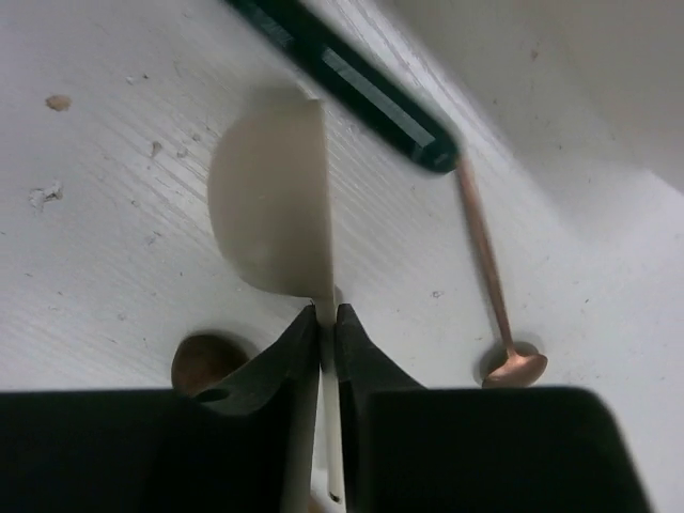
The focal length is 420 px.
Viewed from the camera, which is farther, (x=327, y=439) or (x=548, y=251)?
(x=327, y=439)

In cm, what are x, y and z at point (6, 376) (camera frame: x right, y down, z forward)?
(-12.2, 4.3, 15.2)

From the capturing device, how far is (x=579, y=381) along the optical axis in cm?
19.8

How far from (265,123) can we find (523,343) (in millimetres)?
138

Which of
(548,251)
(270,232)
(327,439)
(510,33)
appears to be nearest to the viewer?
(510,33)

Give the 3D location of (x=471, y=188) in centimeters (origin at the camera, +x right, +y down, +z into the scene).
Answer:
(4.1, -2.3, 13.5)

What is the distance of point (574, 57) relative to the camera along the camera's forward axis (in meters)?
0.112

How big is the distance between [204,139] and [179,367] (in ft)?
0.269

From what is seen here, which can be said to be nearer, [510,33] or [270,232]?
[510,33]

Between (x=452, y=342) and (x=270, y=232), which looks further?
(x=452, y=342)

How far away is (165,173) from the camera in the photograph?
120 mm

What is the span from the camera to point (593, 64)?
11.3cm

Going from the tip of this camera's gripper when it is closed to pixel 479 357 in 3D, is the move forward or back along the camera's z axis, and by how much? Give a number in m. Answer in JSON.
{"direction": "forward", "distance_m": 0.030}

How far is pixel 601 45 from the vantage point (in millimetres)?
110

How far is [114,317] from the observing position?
14.4 centimetres

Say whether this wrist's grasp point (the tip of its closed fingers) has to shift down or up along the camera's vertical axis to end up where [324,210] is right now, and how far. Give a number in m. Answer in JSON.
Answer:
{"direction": "up", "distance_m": 0.034}

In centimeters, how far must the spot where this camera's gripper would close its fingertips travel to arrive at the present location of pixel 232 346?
3.9

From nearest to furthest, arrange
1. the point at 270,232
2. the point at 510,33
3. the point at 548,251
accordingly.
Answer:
the point at 510,33, the point at 270,232, the point at 548,251

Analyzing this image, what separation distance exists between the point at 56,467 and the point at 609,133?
0.505ft

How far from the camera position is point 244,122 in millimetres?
114

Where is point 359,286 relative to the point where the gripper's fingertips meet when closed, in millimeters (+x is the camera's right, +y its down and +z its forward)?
(11, -9, 2)

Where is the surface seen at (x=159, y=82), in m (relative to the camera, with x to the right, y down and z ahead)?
(-0.047, -0.045, 0.107)

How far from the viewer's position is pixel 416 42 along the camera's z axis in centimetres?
11.0

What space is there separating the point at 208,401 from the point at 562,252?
13.6cm

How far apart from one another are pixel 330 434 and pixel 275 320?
64mm

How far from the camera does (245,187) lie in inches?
4.89

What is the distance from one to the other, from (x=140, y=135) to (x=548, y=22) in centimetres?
11.1
